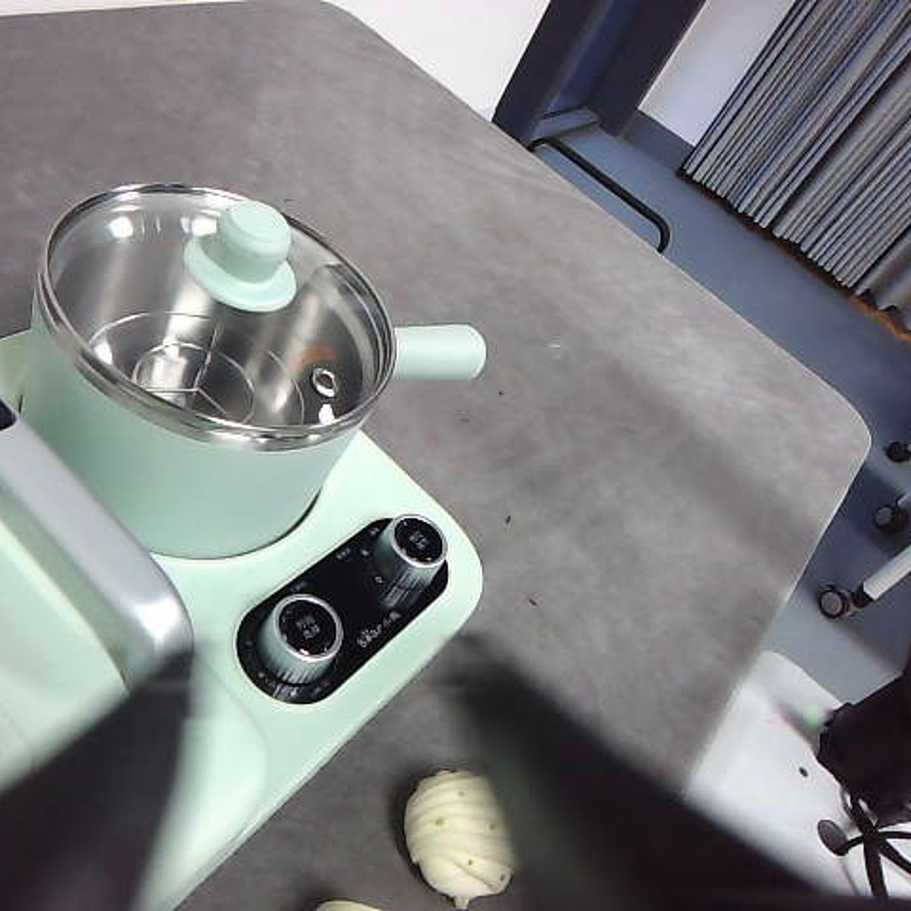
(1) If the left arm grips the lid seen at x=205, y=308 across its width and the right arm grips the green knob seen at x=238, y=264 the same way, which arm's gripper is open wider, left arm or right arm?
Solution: Left arm
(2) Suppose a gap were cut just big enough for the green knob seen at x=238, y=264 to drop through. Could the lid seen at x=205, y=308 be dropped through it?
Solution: No
